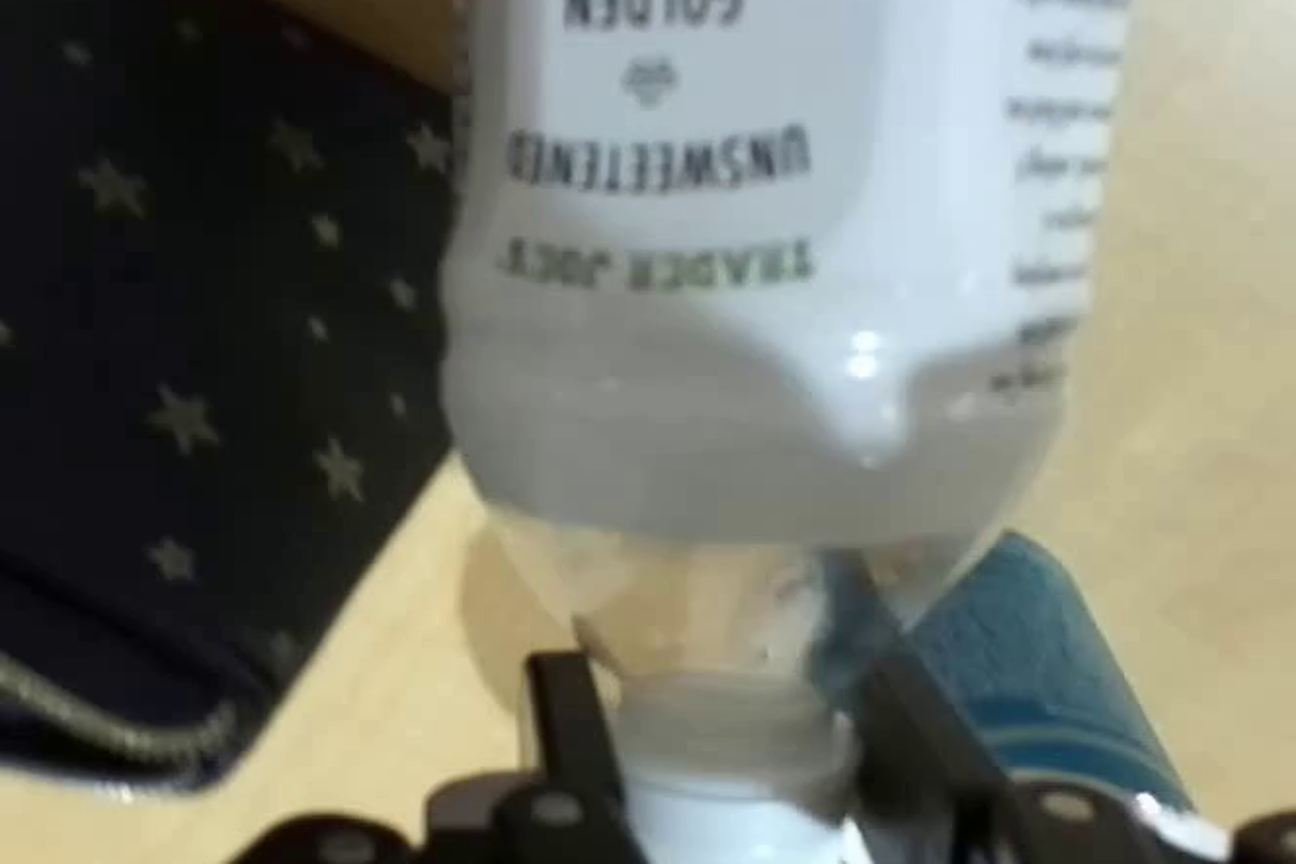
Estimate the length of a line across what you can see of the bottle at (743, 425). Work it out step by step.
Real size ≈ 5.7 cm
Endpoints: (448, 414), (1053, 437)
Apparent size = √((1053 − 448)² + (437 − 414)²) = 605 px
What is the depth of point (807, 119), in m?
0.117
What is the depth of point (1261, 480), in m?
0.274
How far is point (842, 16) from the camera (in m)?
0.114
